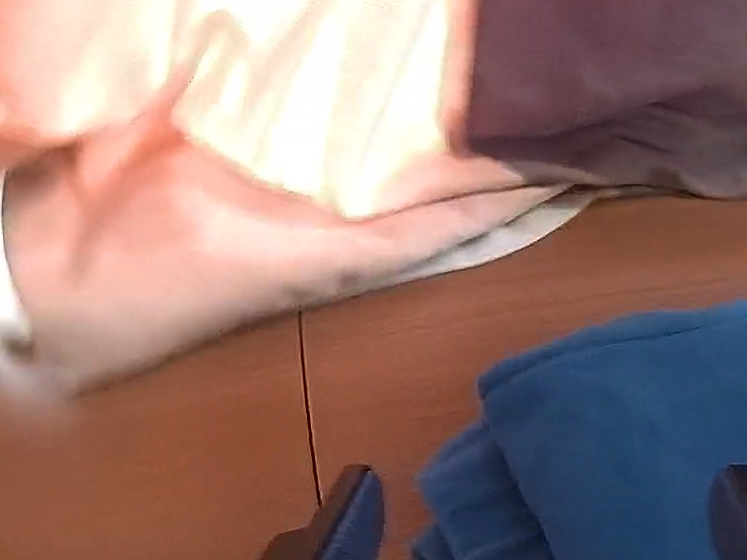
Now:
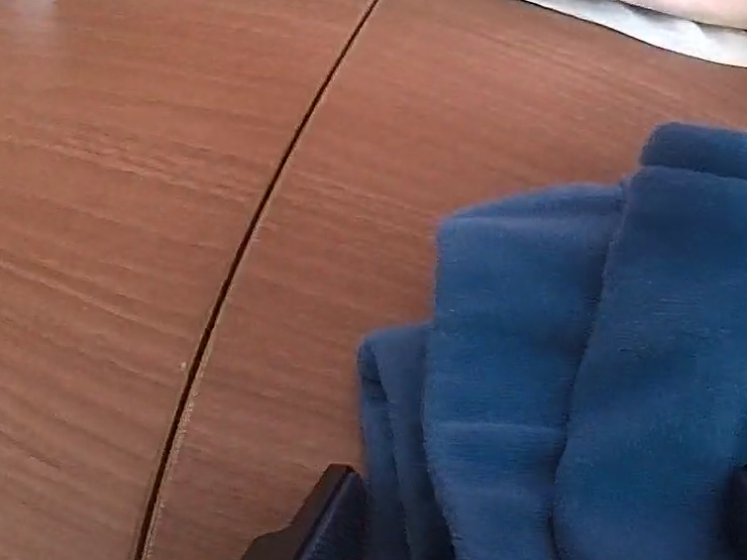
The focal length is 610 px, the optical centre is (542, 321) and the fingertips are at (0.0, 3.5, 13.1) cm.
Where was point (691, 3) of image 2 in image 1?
[487, 220]
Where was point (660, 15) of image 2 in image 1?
[475, 239]
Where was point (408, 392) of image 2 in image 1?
out of view
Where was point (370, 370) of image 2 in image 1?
[418, 557]
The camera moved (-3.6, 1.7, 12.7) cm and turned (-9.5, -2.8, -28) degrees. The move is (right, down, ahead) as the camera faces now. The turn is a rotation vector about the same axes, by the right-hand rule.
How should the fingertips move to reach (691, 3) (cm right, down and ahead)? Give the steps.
In image 1: (487, 220)
Lens distortion: too large to triangulate
Depth ≈ 25.8 cm
Right of the camera ≈ 7.1 cm
Down from the camera ≈ -15.2 cm
From the fingertips = (right, down, depth) − fingertips = (7.1, -15.2, 25.8) − (0.0, 3.5, 13.1) = (7.1, -18.7, 12.7) cm
Between the fingers? no
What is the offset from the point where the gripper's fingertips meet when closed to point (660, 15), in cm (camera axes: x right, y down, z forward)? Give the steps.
In image 1: (475, 239)
Lens distortion: too large to triangulate
Depth ≈ 25.6 cm
Right of the camera ≈ 5.5 cm
Down from the camera ≈ -14.3 cm
From the fingertips = (right, down, depth) − fingertips = (5.5, -14.3, 25.6) − (0.0, 3.5, 13.1) = (5.5, -17.8, 12.5) cm
Between the fingers? no
